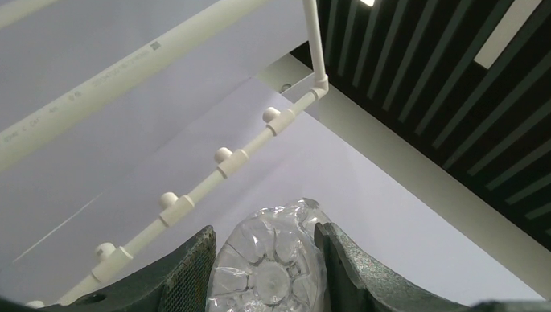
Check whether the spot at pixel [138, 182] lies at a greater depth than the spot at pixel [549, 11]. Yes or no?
no

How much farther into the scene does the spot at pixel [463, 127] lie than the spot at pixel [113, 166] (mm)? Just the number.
1026

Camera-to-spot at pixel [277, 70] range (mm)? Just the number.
2832

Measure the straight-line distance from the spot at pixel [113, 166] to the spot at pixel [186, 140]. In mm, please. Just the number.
213

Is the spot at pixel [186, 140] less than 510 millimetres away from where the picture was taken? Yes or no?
no

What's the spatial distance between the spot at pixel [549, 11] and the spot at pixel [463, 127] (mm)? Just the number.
791

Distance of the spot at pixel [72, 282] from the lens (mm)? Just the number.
878

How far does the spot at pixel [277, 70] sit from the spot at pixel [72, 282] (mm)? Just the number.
2263

